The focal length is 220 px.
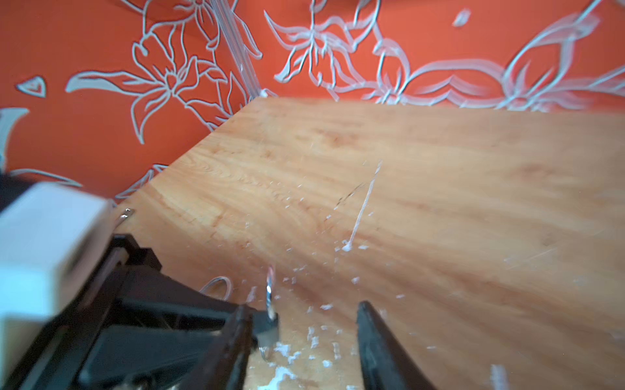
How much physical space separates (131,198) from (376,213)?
1.934 feet

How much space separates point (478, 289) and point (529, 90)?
1.216 feet

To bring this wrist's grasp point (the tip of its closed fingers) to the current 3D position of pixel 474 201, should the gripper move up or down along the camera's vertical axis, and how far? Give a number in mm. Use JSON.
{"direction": "up", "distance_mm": 34}

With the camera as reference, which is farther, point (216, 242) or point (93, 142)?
point (93, 142)

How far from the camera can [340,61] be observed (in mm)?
561

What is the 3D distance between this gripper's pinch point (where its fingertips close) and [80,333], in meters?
0.110

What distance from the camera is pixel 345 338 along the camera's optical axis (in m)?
0.227

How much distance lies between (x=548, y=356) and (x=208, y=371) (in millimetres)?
269

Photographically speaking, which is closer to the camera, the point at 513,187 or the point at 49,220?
the point at 49,220

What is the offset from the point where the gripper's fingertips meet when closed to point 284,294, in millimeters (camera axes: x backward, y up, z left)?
(-183, -76, 24)

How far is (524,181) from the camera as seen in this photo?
0.288 metres

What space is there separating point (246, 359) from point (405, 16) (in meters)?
0.548

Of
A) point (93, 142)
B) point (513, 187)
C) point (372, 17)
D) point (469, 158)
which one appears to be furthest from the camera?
point (93, 142)

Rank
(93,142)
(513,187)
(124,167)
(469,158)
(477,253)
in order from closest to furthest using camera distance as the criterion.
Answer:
(477,253) < (513,187) < (469,158) < (93,142) < (124,167)

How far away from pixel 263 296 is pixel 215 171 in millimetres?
342

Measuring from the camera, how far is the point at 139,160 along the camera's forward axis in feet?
1.993

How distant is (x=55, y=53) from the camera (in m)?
0.453

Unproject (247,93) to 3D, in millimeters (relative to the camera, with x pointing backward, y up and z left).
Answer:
(-816, 330, 214)

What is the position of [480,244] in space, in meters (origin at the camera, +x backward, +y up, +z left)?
(-0.252, -0.061, -0.203)

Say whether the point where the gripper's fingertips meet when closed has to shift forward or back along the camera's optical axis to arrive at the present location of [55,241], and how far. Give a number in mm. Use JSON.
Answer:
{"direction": "back", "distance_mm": 22}

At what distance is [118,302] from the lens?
120 mm

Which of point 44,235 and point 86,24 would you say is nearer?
point 44,235

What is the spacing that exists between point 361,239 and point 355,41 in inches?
17.31

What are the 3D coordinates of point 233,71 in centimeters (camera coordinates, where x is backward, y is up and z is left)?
(-75.6, 37.7, 24.5)

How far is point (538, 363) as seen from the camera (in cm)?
17.9

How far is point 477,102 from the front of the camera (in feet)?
1.428

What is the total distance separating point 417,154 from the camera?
37.7 centimetres
